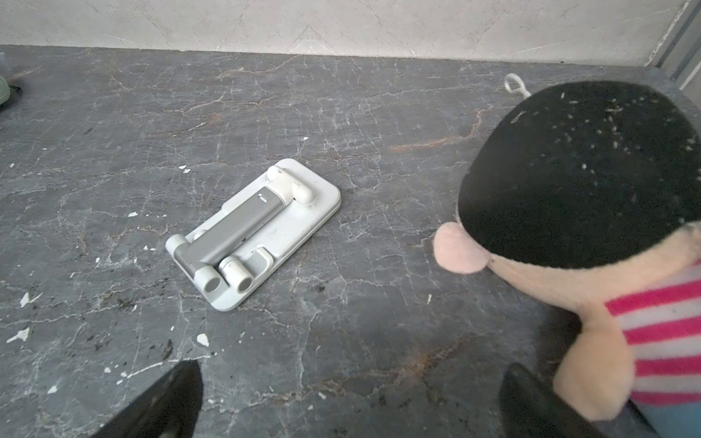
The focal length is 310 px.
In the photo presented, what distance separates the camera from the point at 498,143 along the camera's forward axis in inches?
6.01

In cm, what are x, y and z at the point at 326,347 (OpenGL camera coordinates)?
(-1.3, -6.7, -17.6)

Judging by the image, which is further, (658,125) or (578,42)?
(578,42)

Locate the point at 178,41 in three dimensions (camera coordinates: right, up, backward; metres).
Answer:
(-0.251, 0.244, -0.435)

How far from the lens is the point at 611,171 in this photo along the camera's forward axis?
0.127m

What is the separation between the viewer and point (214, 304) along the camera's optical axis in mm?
185

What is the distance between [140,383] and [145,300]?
0.047 m

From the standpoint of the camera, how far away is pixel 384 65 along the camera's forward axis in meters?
0.364

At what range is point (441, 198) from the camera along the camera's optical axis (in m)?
0.237

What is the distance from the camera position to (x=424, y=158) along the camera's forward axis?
0.263 metres

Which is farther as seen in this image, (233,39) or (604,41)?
(233,39)

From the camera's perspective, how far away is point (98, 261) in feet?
0.712

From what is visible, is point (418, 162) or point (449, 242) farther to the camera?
point (418, 162)

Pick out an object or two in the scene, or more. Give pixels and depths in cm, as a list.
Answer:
- striped plush doll (597, 181): 12.8 cm

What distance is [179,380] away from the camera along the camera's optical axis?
0.271 ft

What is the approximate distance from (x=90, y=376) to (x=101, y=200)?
13.6cm

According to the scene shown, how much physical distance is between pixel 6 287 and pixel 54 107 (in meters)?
0.230

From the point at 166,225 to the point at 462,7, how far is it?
0.367 metres
